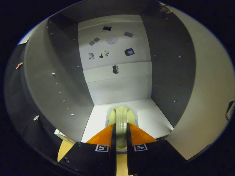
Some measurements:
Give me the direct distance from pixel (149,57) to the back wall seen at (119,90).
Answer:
9.8 inches
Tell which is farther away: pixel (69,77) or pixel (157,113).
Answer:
pixel (157,113)
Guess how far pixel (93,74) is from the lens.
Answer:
15.0 inches
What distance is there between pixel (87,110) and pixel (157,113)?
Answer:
12.9 inches
